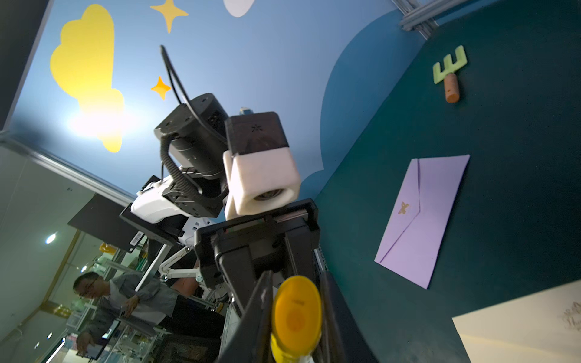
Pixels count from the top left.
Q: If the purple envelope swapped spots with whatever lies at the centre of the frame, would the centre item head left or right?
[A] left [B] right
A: B
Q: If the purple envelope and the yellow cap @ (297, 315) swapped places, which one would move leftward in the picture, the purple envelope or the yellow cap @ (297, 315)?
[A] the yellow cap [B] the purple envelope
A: B
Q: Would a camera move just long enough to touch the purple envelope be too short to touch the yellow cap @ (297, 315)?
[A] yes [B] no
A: B
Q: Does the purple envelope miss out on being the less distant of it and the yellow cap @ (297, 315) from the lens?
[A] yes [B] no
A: A
